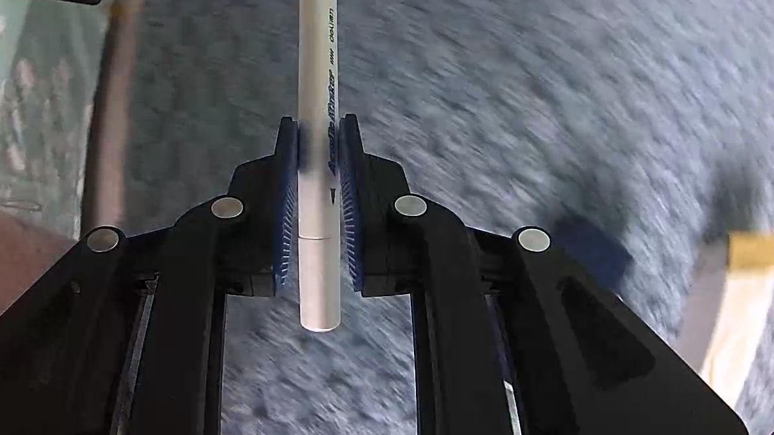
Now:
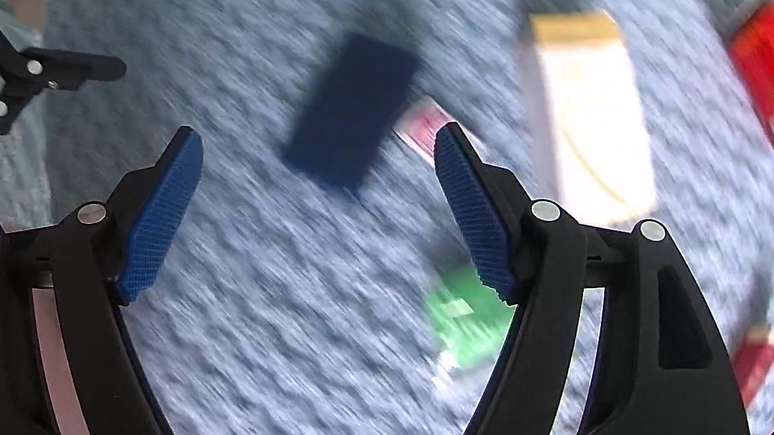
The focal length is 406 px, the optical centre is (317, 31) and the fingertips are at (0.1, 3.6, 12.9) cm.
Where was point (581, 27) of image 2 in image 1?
[760, 249]
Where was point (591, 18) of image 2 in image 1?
[765, 237]
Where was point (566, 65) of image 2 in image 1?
[740, 294]
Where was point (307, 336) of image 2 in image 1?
out of view
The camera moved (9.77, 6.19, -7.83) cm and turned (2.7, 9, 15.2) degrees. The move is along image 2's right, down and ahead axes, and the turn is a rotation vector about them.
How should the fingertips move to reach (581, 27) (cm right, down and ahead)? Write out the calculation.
Match in image 1: (760, 249)
Lens distortion: too large to triangulate
Depth by eye: about 20.2 cm
Right of the camera: about 15.5 cm
Down from the camera: about -0.3 cm
From the fingertips = (right, down, depth) - fingertips = (15.5, -0.3, 20.2) - (0.1, 3.6, 12.9) = (15.4, -3.9, 7.3) cm
Would closing now pinch that exact spot? no
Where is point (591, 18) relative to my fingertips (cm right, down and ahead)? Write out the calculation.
Match in image 1: (765, 237)
Lens distortion: too large to triangulate
Depth by eye: about 20.4 cm
Right of the camera: about 16.5 cm
Down from the camera: about -0.8 cm
From the fingertips = (right, down, depth) - fingertips = (16.5, -0.8, 20.4) - (0.1, 3.6, 12.9) = (16.4, -4.4, 7.5) cm
Would closing now pinch that exact spot? no
